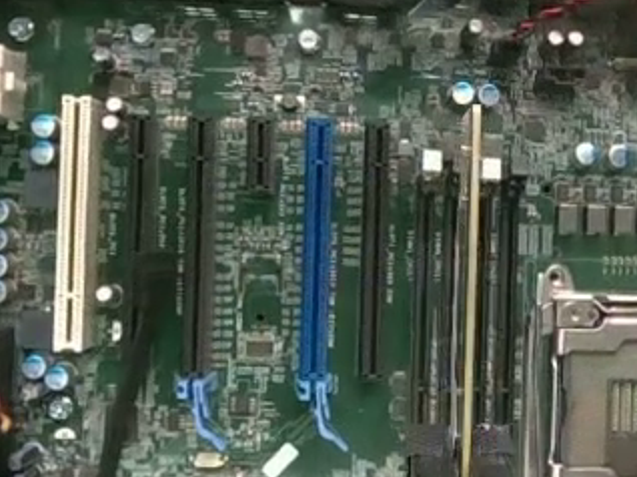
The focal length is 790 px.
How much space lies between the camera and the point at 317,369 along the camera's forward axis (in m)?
0.279

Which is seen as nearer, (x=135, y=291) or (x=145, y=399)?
(x=135, y=291)

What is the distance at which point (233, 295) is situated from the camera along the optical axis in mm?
288

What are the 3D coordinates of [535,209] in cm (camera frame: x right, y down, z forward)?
(8.0, -1.1, 28.5)

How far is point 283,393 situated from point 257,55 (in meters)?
0.122

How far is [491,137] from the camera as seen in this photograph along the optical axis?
0.284 metres

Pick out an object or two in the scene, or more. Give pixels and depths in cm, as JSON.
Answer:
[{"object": "green motherboard", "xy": [269, 83], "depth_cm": 28.7}]

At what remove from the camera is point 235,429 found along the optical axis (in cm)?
28.9

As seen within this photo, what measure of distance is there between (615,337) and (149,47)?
0.199 meters

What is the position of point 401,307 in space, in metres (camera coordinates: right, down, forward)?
(0.031, 0.025, 0.287)

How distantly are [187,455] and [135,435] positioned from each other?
2.0cm

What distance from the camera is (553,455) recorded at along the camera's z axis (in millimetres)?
283

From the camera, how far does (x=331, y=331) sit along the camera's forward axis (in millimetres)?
287

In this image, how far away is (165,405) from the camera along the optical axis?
290 mm

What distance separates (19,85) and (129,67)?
0.120ft

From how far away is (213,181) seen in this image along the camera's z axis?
0.936 ft

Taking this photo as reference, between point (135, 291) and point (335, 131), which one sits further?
point (335, 131)
